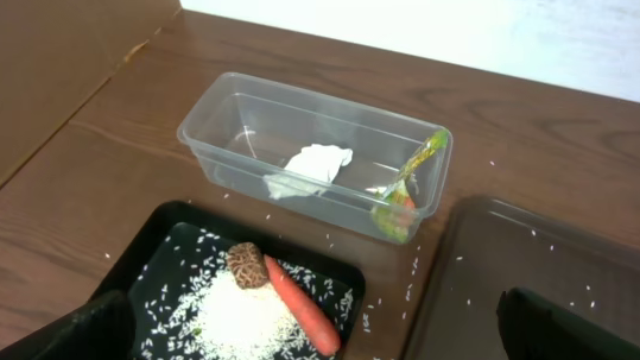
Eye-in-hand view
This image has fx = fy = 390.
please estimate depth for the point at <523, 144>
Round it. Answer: 58 cm
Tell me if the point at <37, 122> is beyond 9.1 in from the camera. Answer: yes
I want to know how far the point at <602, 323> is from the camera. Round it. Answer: 43 cm
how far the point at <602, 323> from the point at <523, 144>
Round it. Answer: 26 cm
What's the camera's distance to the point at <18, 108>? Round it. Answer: 54 cm
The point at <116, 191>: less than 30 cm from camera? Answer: no
